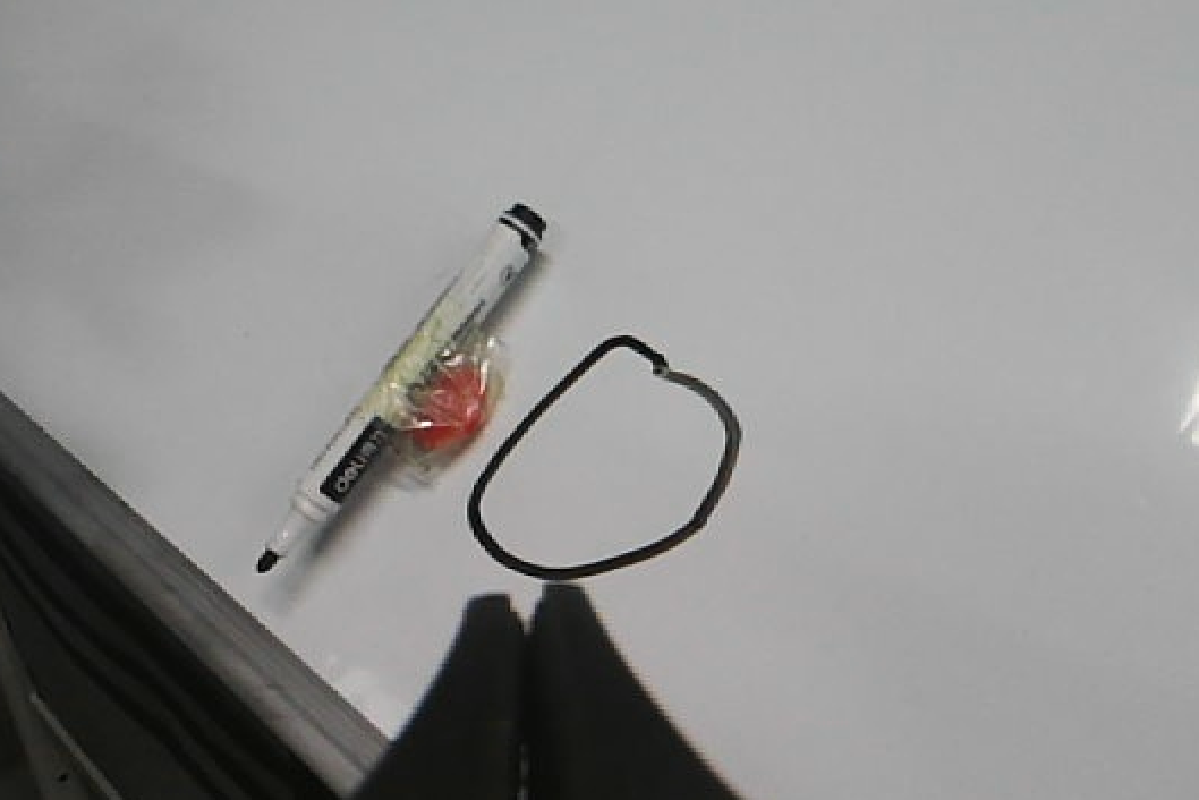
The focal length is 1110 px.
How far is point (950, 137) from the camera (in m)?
0.32
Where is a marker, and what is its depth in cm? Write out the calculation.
Location: (511, 245)
Endpoints: (263, 569), (534, 212)
Size in pixels = sqrt((534 - 263)^2 + (569 - 212)^2) = 448 px
Actual size: about 14.0 cm
Distance from the camera = focal length * actual size / size in pixels = 1110 * 14.0 / 448 = 34.7 cm
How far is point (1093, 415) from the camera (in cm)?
27.3
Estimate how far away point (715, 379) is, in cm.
32.3
